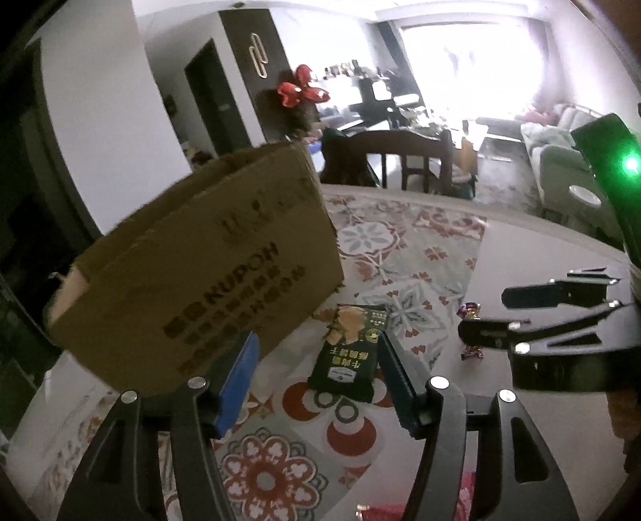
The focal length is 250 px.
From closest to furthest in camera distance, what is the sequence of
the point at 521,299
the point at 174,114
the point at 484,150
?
the point at 521,299 < the point at 484,150 < the point at 174,114

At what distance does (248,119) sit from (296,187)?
2.561m

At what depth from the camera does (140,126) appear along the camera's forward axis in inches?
32.57

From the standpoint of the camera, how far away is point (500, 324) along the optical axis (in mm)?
103

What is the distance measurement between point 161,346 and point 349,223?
0.950 ft

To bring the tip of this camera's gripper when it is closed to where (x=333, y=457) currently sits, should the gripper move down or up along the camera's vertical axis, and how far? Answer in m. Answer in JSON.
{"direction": "down", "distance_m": 0.091}

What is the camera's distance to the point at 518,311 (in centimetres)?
16.7

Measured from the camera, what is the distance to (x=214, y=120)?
8.485 ft

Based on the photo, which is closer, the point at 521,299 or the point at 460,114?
the point at 521,299

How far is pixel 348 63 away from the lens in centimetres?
251.8

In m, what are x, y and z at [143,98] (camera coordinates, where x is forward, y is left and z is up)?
(0.773, 0.886, 0.883)

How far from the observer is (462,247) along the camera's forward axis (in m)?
0.248

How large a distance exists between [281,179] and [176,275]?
0.095 meters

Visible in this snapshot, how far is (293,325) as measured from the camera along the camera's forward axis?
8.87 inches

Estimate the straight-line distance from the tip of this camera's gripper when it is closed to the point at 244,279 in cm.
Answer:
7.1

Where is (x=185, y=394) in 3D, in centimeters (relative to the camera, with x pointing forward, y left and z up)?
(6.5, 4.3, -4.0)

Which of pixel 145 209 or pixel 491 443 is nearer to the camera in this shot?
pixel 491 443

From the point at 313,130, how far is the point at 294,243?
2644mm

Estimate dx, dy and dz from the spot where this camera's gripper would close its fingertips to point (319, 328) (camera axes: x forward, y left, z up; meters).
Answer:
(0.094, -0.002, -0.017)

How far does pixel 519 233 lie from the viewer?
23.6 centimetres

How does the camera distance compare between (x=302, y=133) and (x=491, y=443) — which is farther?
(x=302, y=133)

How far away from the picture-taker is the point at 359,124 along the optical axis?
2906 millimetres

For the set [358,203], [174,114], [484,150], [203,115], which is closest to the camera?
[358,203]

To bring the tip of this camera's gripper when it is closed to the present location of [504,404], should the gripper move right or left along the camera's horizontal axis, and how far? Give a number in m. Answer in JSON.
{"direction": "right", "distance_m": 0.061}

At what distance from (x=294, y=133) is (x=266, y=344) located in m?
2.651

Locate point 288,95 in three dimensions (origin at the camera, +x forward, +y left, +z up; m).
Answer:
(2.040, 0.300, 1.812)

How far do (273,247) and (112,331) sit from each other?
0.128m
